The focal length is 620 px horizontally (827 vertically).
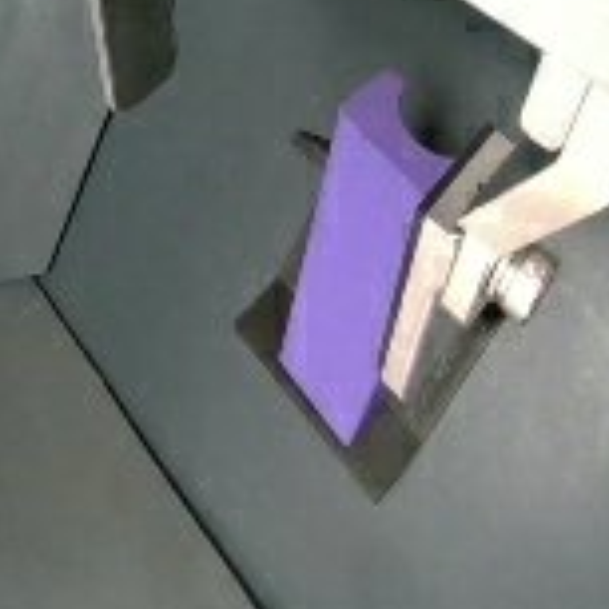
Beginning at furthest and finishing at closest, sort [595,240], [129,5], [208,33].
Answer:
[208,33] > [595,240] > [129,5]

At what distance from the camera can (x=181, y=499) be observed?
1.514 feet

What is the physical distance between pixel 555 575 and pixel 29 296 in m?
0.413

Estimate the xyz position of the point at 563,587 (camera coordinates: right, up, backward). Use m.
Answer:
(0.140, -0.116, -0.354)

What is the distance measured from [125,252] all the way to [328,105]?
7.19 inches

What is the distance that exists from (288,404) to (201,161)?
14.2cm

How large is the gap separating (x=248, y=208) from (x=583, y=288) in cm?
20.4

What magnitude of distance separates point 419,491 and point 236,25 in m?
0.256

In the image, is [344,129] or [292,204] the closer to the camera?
[344,129]

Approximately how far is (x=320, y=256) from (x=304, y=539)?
17.5cm

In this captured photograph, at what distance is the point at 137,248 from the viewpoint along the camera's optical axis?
1.527ft

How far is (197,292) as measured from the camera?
0.445m

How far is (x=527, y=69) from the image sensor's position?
34.7 cm

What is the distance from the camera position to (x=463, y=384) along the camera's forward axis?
1.216 ft

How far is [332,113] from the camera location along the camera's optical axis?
0.393m

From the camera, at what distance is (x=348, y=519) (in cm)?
40.5

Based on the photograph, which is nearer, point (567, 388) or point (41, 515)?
point (567, 388)

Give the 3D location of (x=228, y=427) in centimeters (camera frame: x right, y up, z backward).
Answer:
(-5.4, -6.6, -44.0)

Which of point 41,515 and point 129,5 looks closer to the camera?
point 129,5

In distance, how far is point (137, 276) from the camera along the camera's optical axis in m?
0.467

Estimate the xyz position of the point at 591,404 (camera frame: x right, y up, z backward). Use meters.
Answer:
(0.149, -0.039, -0.344)

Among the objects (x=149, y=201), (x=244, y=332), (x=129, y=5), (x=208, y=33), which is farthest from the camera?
(x=149, y=201)

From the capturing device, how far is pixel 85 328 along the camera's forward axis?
493 mm
